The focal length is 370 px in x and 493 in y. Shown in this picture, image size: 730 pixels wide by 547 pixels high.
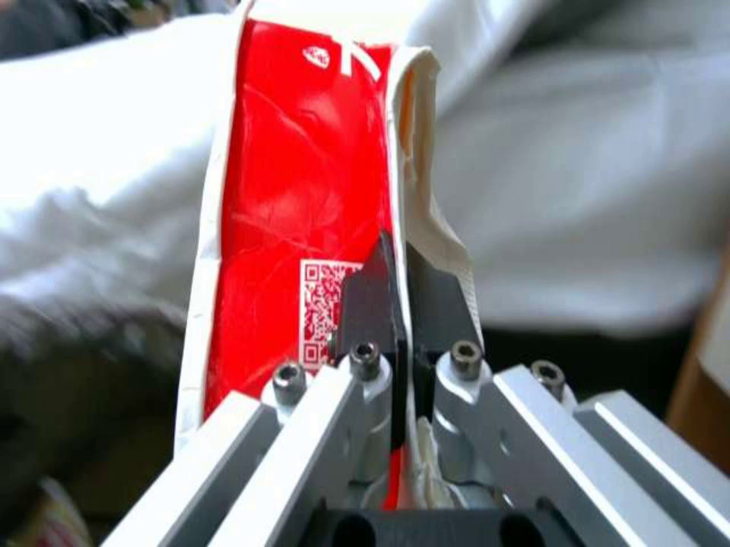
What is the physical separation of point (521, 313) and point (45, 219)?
422mm

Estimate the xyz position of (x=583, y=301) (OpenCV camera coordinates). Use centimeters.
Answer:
(22.7, 2.2, 38.5)

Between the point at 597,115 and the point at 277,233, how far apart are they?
12.69 inches

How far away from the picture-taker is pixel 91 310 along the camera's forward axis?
0.296 m

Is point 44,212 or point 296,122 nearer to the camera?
point 296,122

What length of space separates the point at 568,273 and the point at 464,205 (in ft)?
0.414

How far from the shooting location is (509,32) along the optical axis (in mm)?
274

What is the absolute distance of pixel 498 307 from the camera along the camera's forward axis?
0.381 m

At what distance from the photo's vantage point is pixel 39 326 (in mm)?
293

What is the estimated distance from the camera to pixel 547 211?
348 millimetres

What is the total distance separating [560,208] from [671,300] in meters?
0.161

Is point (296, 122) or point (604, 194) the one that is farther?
point (604, 194)

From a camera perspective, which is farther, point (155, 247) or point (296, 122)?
point (155, 247)

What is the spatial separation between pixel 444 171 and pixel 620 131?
0.162 m

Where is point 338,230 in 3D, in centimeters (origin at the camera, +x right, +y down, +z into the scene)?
(-1.1, -1.2, 14.3)

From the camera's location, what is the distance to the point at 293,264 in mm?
139

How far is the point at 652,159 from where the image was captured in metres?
0.335

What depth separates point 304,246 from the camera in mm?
141

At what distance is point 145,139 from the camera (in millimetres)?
284

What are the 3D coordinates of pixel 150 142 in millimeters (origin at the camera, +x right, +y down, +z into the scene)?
(-167, -76, 283)

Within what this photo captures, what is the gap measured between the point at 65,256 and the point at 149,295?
2.45 inches
